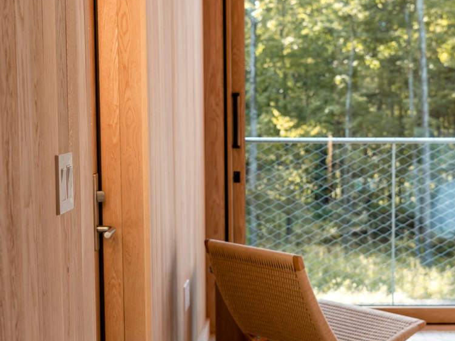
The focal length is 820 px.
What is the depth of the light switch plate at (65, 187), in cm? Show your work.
Edge pixels: (64, 153), (65, 213)
Physical size: about 11.1 cm
Size in pixels = sqrt((65 - 64)^2 + (213 - 153)^2) = 60 px
Distance from the camera = focal length * physical size / size in pixels = 820 * 11.1 / 60 = 151.7 cm
